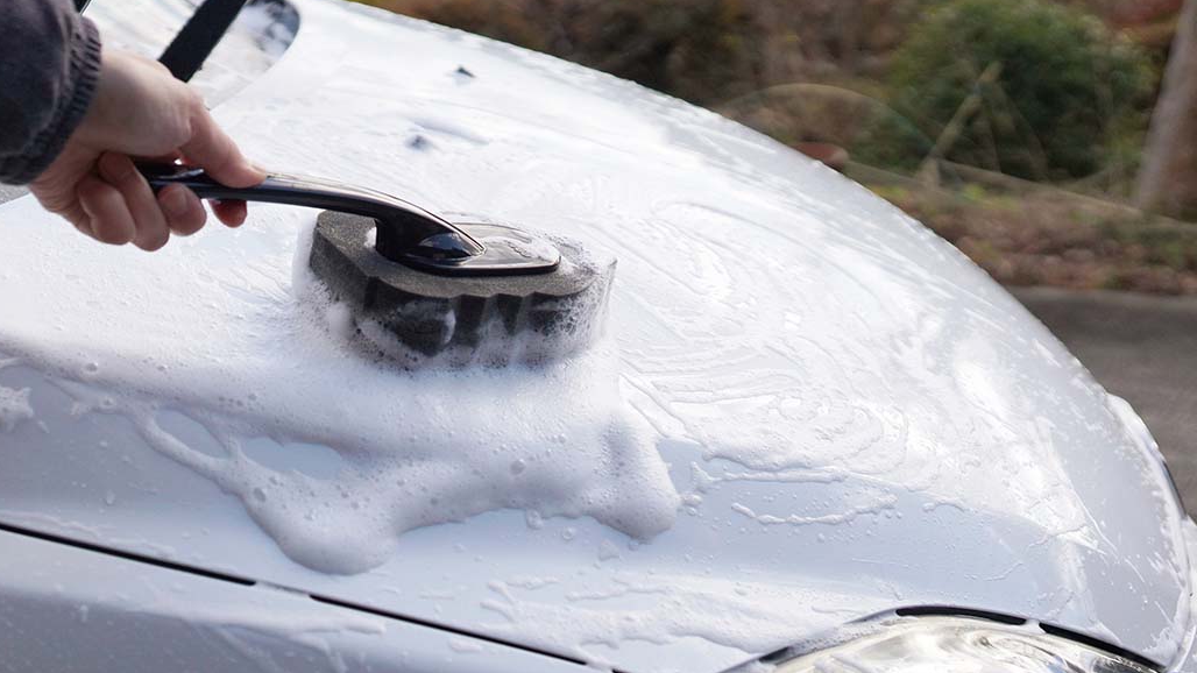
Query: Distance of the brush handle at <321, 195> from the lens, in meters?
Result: 1.346 meters
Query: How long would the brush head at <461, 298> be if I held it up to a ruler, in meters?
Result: 0.184 meters
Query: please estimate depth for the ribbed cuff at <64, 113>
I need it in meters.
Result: 1.226 meters
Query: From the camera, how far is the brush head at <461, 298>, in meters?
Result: 1.338 meters
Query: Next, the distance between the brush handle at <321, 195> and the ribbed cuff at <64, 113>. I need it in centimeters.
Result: 18.4 centimeters
